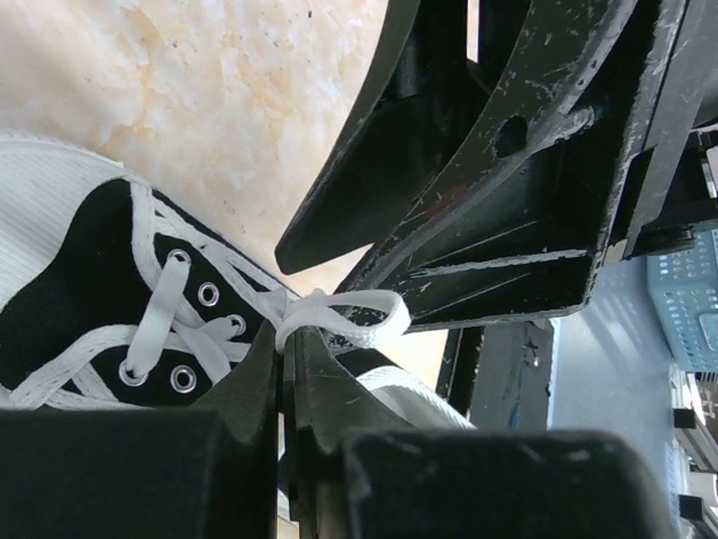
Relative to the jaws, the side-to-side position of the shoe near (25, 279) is 0.075m left.
